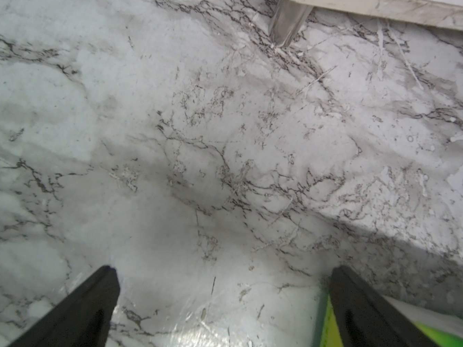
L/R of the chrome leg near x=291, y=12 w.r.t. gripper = right
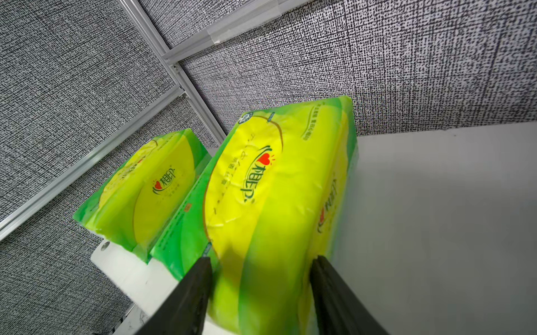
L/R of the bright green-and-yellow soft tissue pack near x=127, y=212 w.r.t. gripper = left
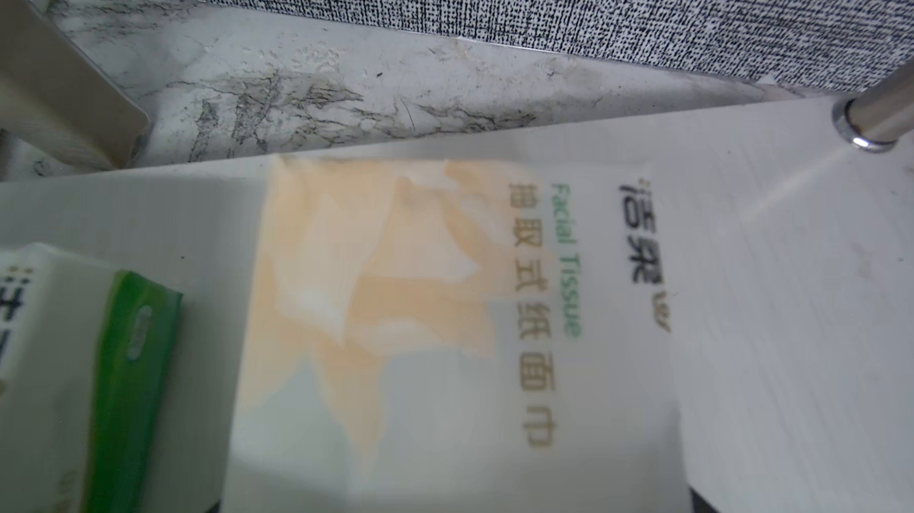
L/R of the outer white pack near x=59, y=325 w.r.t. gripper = left
